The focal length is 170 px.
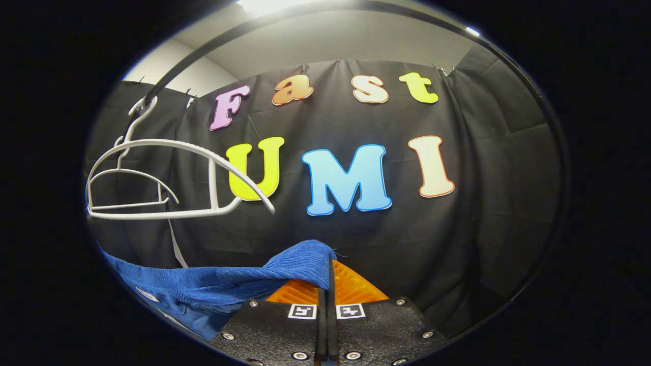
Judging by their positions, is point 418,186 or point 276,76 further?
point 276,76

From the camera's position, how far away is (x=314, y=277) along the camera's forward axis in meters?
0.101

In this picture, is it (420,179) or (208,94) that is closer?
(420,179)

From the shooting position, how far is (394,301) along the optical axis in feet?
0.200

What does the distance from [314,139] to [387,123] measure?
13.99 inches

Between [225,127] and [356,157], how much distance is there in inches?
29.62

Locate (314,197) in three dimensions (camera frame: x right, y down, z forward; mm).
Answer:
(-51, 49, 660)

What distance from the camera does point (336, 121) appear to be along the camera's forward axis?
693 millimetres

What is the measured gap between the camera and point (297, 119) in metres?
0.710

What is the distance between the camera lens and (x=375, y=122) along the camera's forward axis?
0.675m

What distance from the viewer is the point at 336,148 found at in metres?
0.681

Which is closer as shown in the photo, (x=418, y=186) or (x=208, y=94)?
(x=418, y=186)

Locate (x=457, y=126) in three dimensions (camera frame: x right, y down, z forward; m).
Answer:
(0.693, -0.361, 0.590)

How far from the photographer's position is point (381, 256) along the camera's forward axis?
594 mm

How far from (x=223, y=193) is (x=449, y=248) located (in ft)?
3.646

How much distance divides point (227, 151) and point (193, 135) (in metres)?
0.404

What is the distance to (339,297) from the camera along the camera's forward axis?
7.9cm

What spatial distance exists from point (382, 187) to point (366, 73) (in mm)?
753

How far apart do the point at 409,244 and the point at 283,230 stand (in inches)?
21.31

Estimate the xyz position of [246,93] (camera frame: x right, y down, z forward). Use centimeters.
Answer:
(-48.6, -64.6, 74.1)

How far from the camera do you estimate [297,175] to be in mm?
678
